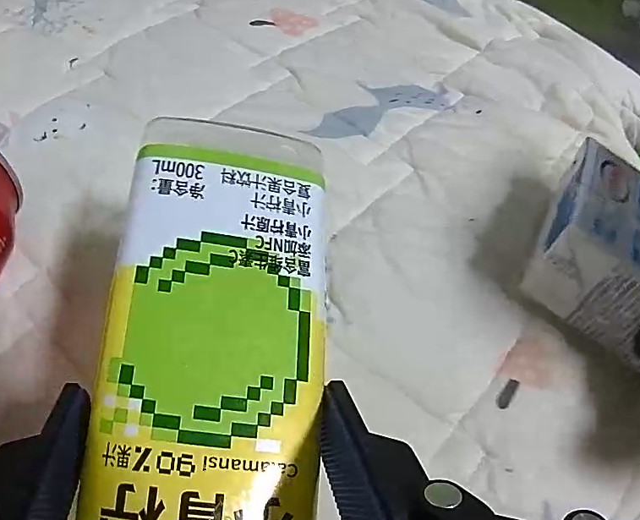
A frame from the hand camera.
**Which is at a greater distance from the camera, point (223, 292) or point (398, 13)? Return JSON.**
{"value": "point (398, 13)"}

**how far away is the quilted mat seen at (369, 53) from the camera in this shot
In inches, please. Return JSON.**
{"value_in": 10.5}

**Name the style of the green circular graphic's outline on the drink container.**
Pixelated, blocky dark green edges

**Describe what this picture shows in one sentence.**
A black two-fingered gripper is around an upside-down yellow, white and green calamansi juice container above a quilted white fabric with animal prints, with a small blue and white box to the right and part of a red object at the left edge.

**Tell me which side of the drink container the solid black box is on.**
The box is blue and white, not black; it's on the right.

